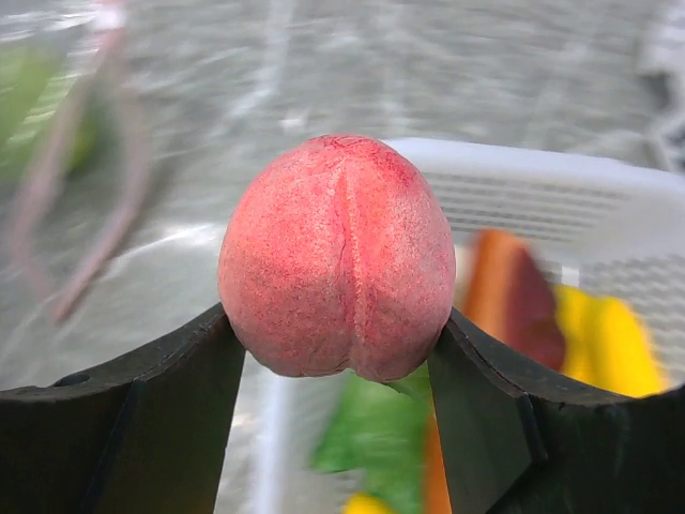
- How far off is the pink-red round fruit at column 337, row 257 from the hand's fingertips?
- Distance is 0.050 m.
